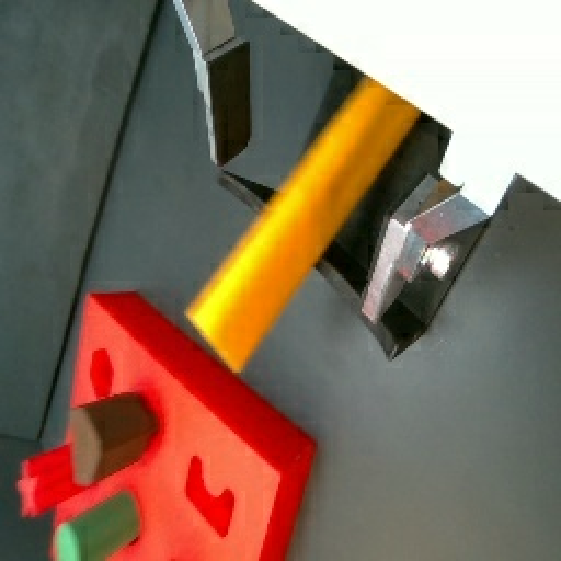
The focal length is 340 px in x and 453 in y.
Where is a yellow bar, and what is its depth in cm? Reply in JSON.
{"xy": [255, 285], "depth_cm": 14.4}
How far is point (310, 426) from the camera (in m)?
0.250
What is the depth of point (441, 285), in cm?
19.4
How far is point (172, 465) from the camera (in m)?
0.258
